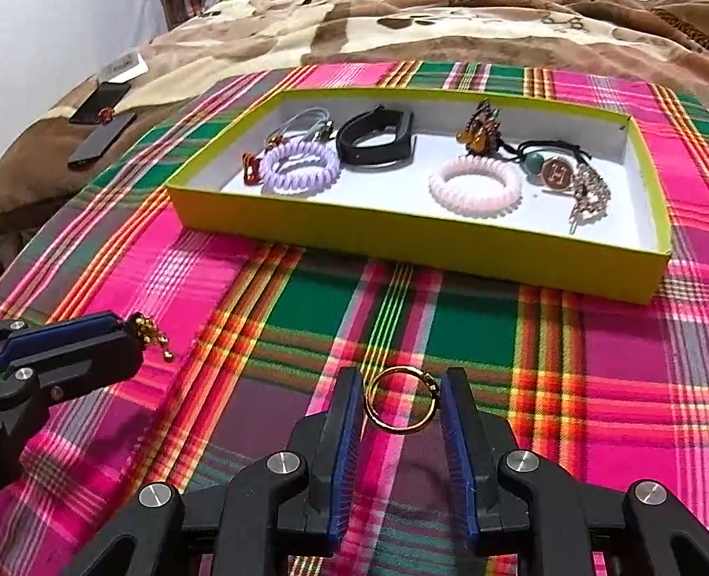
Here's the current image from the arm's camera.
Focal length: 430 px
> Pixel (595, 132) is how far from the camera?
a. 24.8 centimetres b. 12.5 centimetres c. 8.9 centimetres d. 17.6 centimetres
a
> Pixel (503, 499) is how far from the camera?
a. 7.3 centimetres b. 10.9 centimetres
a
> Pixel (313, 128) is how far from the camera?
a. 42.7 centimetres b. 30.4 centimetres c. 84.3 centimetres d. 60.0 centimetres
b
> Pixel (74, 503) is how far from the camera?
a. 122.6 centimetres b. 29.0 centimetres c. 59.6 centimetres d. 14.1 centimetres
d
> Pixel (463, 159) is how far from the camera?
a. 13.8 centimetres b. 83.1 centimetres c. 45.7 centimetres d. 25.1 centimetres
d
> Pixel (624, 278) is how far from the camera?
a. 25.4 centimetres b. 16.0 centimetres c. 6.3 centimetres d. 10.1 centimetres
b
